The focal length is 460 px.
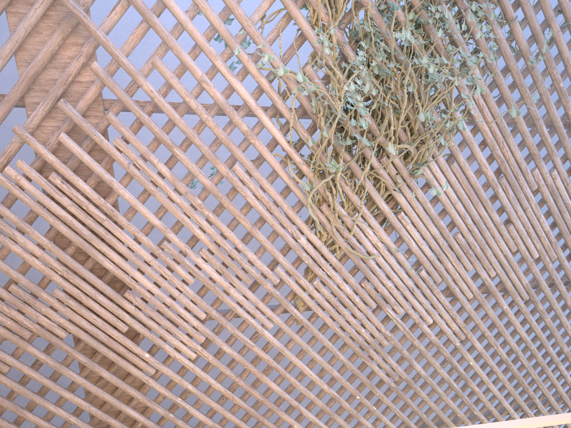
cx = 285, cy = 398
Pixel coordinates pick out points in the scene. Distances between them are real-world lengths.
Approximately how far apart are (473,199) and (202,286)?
4.29ft

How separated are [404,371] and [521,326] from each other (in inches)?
27.8

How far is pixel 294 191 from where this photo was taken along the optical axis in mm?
1834

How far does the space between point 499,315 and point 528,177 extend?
2.26 ft

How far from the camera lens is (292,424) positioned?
2256 millimetres

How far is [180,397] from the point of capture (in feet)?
6.79

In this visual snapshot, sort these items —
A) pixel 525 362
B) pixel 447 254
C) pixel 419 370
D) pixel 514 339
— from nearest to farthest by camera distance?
pixel 447 254 < pixel 419 370 < pixel 525 362 < pixel 514 339

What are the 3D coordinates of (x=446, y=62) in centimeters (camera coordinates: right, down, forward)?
(60, -124, 169)

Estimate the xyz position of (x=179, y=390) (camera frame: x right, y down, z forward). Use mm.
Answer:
(-823, -62, 3572)

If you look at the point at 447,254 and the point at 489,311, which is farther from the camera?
the point at 489,311

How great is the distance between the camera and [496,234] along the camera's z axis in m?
2.23

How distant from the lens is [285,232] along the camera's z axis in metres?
1.88

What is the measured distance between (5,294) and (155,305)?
1.69 ft

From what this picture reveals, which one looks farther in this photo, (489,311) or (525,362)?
(525,362)

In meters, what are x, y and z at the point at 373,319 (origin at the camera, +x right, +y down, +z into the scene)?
(0.42, -0.38, 2.18)

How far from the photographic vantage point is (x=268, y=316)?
2.00 m

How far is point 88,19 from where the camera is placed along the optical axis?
1.42 metres

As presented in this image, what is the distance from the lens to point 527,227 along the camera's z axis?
7.47 feet

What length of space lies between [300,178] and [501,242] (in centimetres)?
107

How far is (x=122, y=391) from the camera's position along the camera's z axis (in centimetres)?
197

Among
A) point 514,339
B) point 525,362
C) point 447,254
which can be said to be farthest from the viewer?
point 514,339

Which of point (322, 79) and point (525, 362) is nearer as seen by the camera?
point (322, 79)

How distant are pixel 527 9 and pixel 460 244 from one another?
36.1 inches
